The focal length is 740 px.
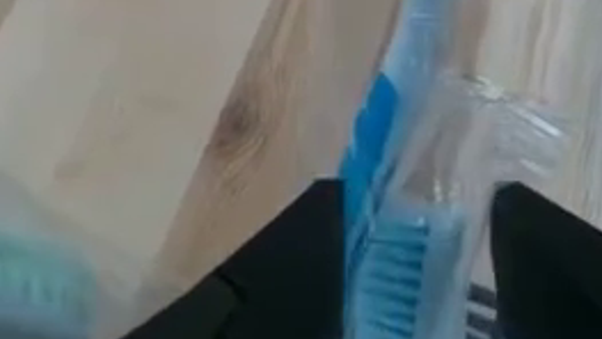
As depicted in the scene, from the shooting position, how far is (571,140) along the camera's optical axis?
0.253 meters

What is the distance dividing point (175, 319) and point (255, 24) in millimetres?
210

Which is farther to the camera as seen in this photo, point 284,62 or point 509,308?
point 284,62

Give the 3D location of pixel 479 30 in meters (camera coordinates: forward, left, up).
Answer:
(0.267, -0.066, 0.051)

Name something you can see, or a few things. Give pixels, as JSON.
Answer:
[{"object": "wrapped blue toothbrush", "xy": [413, 104]}]

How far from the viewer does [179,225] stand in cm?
24.5

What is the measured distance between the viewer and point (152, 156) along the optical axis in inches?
9.93

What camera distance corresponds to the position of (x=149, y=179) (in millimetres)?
250

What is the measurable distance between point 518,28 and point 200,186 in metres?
0.128

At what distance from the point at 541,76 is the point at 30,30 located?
7.24 inches

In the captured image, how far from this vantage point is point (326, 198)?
9.8 cm

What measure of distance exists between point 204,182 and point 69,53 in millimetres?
69

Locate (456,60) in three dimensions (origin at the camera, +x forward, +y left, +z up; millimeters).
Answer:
(263, -56, 39)

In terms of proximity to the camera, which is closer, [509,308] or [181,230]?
[509,308]

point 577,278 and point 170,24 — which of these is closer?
point 577,278

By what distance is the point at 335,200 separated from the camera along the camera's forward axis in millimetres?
98

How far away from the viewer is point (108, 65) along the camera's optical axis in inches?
10.36

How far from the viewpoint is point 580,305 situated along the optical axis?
72 mm
